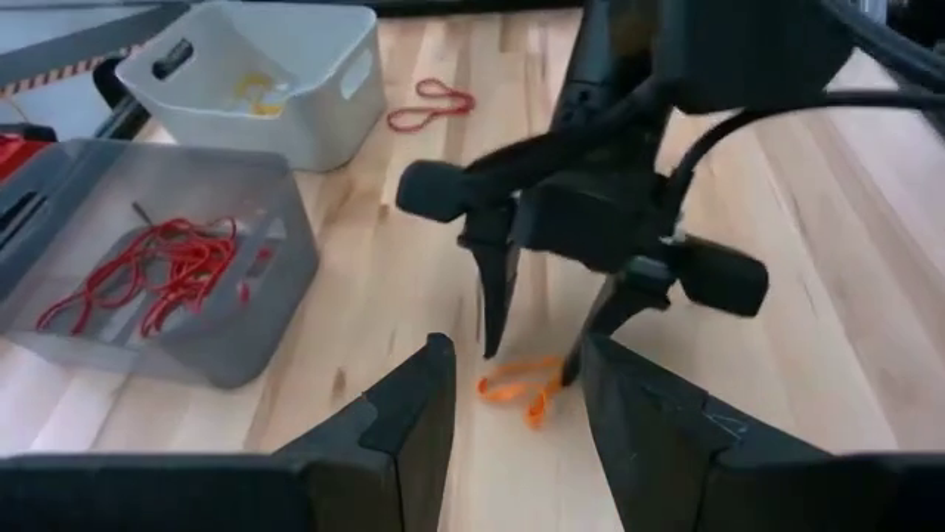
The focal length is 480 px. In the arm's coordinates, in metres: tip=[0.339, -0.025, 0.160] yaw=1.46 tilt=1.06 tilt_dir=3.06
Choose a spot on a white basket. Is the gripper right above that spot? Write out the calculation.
White basket: pixel (303, 116)
Going straight down, the gripper lands at: (519, 529)
Gap right in the picture ≈ -0.149 m
Gap up in the picture ≈ 0.273 m
Picture right, in the arm's axes = (cos(yaw), sin(yaw)) = (cos(1.46), sin(1.46)) = (0.111, 0.994)
Picture up, in the arm's axes = (-sin(yaw), cos(yaw)) = (-0.994, 0.111)
Move = gap right × picture right + gap up × picture up = -0.149 × (0.111, 0.994) + 0.273 × (-0.994, 0.111) = (-0.288, -0.118) m
Target = tip + move = (0.339, -0.025) + (-0.288, -0.118) = (0.051, -0.143) m
Distance to move = √((-0.288)² + (-0.118)²) = 0.311 m
Lined up (within 0.02 m)? 0.311 ≥ 0.02, so no
